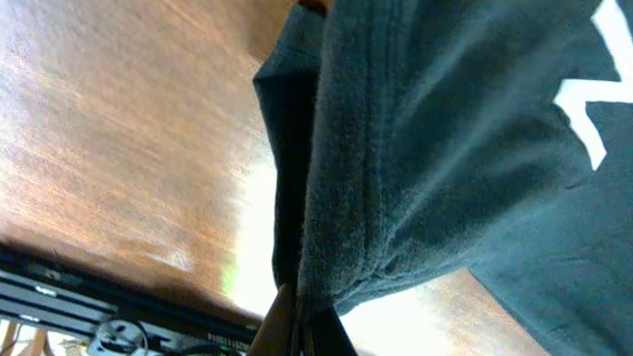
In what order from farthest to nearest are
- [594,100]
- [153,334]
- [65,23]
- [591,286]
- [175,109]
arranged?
[591,286], [153,334], [594,100], [175,109], [65,23]

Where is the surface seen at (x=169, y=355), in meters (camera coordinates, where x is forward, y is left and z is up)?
(0.325, 0.129, -0.156)

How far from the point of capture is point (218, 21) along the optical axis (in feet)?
0.615

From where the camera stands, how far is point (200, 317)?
333 mm

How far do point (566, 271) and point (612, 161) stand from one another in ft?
0.400

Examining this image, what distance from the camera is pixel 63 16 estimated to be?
0.176 metres

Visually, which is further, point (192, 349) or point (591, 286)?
point (591, 286)

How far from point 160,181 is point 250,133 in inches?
2.78

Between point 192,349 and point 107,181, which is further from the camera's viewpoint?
point 192,349

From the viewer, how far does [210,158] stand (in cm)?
23.9

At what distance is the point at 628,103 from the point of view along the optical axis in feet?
0.837

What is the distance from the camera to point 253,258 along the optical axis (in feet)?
0.996

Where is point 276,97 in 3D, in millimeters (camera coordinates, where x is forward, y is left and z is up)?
(207, 23, 45)

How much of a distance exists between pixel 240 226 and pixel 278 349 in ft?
0.729

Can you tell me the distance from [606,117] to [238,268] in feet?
0.967

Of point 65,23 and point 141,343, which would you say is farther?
point 141,343

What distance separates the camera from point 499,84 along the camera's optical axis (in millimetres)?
230

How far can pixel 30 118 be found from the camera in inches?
8.10

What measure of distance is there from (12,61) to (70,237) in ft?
0.437

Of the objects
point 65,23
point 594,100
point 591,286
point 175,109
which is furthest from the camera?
point 591,286

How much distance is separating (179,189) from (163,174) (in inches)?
0.61

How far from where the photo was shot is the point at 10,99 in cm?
19.7

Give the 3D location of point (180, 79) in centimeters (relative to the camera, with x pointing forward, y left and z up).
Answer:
(20.4, 7.6, 5.5)
